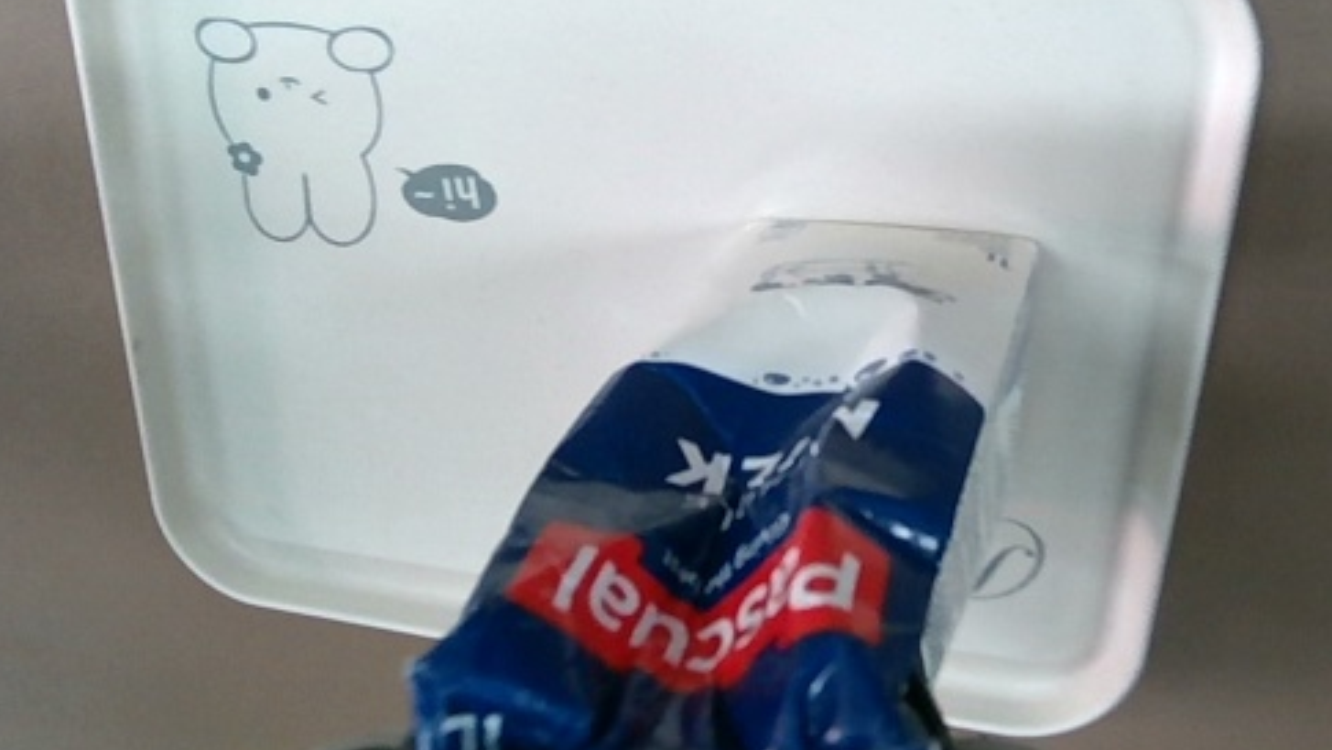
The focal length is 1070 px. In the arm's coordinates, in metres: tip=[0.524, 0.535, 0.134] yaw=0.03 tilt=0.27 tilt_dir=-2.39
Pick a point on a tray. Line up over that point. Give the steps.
Tray: pixel (432, 146)
Where the gripper would land: (830, 376)
Offset right in the image ≈ -0.110 m
Offset up in the image ≈ 0.061 m
Image right, in the arm's axes = (cos(yaw), sin(yaw)) = (cos(0.03), sin(0.03)) = (1.000, 0.030)
Image up, in the arm's axes = (-sin(yaw), cos(yaw)) = (-0.030, 1.000)
Move = offset right × image right + offset up × image up = -0.110 × (1.000, 0.030) + 0.061 × (-0.030, 1.000) = (-0.112, 0.058) m
Goal = tip + move = (0.524, 0.535) + (-0.112, 0.058) = (0.412, 0.593) m
Distance to move = √((-0.112)² + 0.058²) = 0.126 m
Lined up to begin with (within 0.02 m)? 0.126 ≥ 0.02, so no
